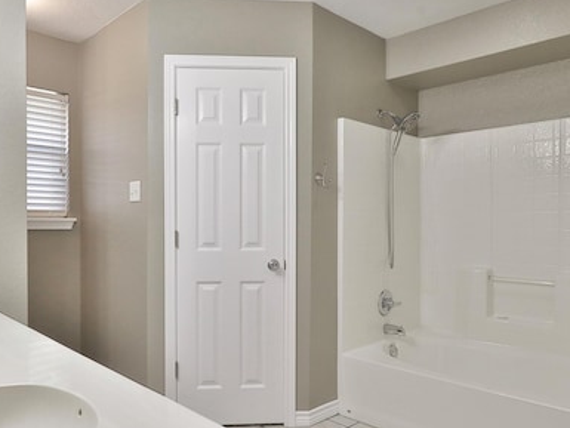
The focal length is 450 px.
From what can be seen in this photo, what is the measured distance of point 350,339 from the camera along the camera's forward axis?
110 inches

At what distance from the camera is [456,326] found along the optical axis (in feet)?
10.7

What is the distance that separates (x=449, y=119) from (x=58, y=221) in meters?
2.81

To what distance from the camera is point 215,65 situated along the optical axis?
8.23 ft

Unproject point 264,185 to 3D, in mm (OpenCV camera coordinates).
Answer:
(-121, -159, 2561)

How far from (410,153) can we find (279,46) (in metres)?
1.35

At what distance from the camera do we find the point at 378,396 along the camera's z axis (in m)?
2.58

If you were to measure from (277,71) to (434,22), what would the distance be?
1113mm

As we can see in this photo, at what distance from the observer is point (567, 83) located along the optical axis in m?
2.85

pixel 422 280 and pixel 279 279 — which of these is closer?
pixel 279 279

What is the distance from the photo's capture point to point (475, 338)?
3.14 metres

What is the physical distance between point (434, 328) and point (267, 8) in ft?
8.01

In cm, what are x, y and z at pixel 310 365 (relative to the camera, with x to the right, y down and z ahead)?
(14, 86, 260)

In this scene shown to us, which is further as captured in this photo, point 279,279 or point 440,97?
point 440,97

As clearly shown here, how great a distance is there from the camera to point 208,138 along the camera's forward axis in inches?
99.0

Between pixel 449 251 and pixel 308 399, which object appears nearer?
pixel 308 399

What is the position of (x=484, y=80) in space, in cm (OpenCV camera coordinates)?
(136, -91, 318)

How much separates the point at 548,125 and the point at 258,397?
240cm

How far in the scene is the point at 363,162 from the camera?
9.63 feet

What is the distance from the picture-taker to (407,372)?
2.46 metres

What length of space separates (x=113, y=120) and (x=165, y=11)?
744 millimetres
